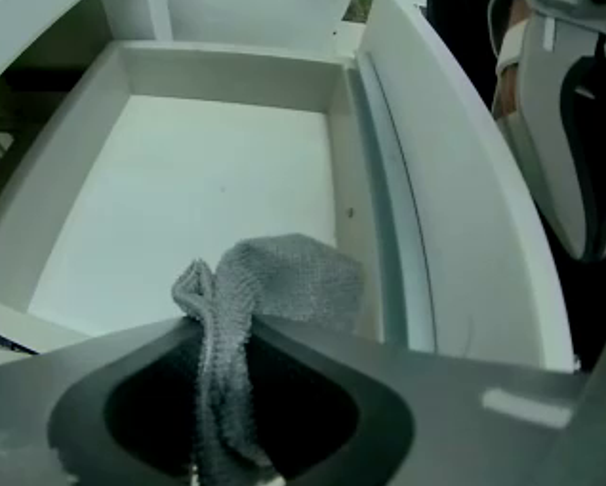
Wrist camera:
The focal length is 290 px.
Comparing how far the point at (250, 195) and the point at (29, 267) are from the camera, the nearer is the point at (29, 267).
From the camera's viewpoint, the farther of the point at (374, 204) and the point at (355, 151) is the point at (355, 151).
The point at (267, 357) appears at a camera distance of 93 mm.
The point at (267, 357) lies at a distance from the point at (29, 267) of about 169 mm.
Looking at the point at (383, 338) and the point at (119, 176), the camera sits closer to the point at (383, 338).
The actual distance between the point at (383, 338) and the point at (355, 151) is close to 116 mm.
